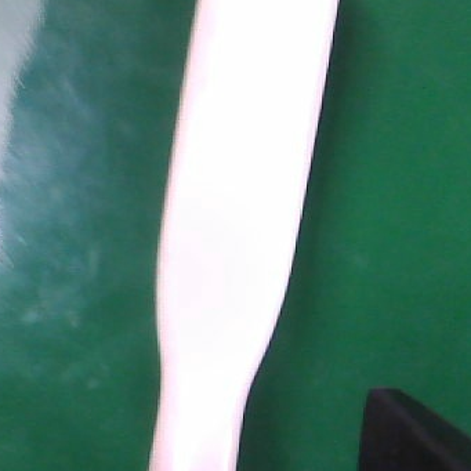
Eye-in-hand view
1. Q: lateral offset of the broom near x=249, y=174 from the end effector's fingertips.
2.7 centimetres to the right
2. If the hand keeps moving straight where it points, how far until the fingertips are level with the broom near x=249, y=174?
9.1 centimetres
